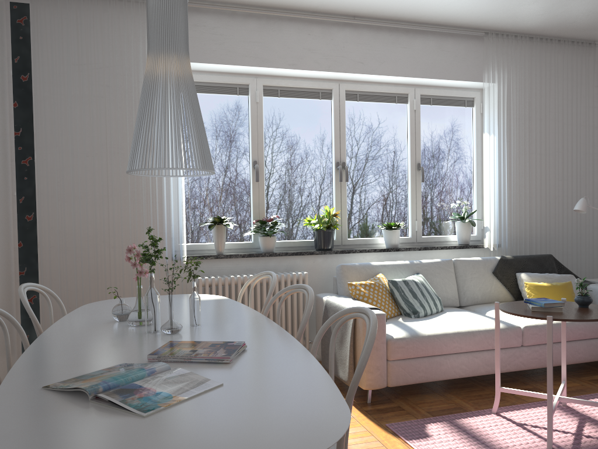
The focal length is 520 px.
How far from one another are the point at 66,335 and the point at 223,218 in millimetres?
2199

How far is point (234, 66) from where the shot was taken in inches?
165

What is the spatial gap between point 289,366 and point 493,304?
10.7ft

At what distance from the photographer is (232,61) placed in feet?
13.6

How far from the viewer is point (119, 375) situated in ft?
4.54

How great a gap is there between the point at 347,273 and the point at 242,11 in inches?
87.7

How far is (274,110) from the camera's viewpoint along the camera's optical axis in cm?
451

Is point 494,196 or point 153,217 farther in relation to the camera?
point 494,196

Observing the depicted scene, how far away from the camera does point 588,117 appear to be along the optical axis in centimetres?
508

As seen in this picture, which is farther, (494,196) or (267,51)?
(494,196)

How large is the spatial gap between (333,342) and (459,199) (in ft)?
12.1

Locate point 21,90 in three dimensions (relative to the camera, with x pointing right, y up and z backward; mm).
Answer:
(-1992, 1024, -3722)

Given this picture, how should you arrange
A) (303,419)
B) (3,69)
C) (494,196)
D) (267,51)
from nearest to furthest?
(303,419)
(3,69)
(267,51)
(494,196)

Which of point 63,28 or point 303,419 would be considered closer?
point 303,419

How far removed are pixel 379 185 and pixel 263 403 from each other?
3.78m

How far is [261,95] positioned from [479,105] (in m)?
2.18

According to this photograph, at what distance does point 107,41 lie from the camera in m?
3.80

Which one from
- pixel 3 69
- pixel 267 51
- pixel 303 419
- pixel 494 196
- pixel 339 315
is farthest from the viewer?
pixel 494 196

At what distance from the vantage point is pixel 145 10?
3.85m

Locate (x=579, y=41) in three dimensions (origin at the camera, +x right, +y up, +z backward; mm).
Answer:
(2725, 1870, -5040)

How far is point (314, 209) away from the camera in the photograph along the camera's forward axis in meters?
4.64

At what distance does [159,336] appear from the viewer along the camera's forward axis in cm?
198

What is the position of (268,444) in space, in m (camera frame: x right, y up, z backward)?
(-0.06, -0.41, -1.01)
